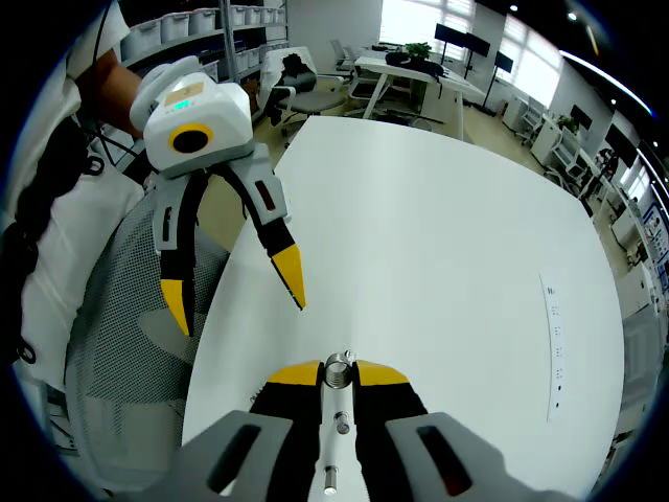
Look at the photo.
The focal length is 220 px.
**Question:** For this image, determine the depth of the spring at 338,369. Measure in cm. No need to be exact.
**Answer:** 11 cm

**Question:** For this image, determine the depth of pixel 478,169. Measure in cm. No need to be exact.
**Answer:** 47 cm

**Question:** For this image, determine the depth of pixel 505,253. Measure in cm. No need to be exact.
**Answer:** 33 cm

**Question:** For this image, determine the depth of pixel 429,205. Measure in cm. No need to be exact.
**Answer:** 38 cm

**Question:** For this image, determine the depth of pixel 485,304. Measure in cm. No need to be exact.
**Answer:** 28 cm

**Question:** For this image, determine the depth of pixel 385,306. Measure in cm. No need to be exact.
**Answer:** 28 cm

